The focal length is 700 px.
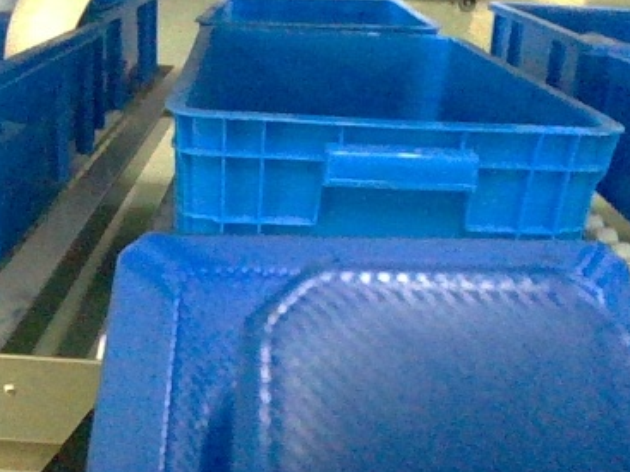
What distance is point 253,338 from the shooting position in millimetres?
76

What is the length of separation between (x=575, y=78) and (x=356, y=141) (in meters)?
0.553

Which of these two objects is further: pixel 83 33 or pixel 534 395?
pixel 83 33

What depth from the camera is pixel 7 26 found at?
2.574ft

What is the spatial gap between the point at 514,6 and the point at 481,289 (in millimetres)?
1280

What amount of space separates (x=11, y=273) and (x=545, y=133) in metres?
0.406

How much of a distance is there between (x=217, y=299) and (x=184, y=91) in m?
0.440

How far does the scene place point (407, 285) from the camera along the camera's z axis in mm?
82

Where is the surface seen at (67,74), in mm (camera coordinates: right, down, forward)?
(-255, -166, 695)

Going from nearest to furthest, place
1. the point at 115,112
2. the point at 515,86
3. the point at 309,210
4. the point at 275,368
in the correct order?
the point at 275,368, the point at 309,210, the point at 515,86, the point at 115,112

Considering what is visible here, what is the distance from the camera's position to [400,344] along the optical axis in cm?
7.9

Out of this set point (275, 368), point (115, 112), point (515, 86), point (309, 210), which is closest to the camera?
point (275, 368)

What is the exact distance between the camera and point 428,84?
2.868 feet

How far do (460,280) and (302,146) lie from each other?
391 millimetres

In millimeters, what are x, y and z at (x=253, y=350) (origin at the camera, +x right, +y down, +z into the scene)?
(-7, 12, 75)

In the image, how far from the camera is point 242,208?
1.603 feet

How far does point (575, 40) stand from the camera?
89.8 centimetres

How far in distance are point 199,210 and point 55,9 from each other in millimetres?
404

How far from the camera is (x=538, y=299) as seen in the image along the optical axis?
0.084 meters

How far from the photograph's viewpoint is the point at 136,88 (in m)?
1.116

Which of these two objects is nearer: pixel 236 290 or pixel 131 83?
pixel 236 290

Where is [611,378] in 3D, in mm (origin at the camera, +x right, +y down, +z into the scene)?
(32, 15, 77)

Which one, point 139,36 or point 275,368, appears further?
point 139,36
